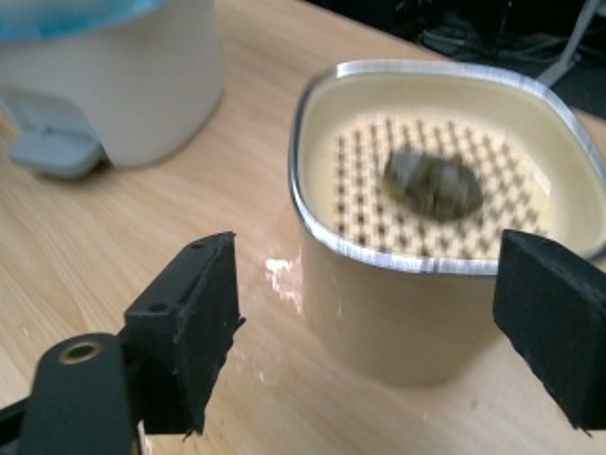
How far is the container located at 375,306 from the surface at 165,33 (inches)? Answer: The Euclidean distance from the container located at 375,306 to the surface at 165,33 measures 10.2 inches.
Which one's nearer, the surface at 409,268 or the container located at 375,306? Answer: Of the two, the surface at 409,268 and the container located at 375,306, the one nearest the camera is the surface at 409,268.
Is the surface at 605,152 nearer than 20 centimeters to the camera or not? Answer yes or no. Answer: No
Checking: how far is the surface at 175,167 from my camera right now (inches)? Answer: The surface at 175,167 lies at roughly 14.6 inches from the camera.
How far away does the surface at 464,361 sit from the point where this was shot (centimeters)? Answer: Looking through the camera, the surface at 464,361 is about 22.6 centimeters away.
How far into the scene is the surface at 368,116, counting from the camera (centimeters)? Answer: The camera is separated from the surface at 368,116 by 24.0 centimeters.
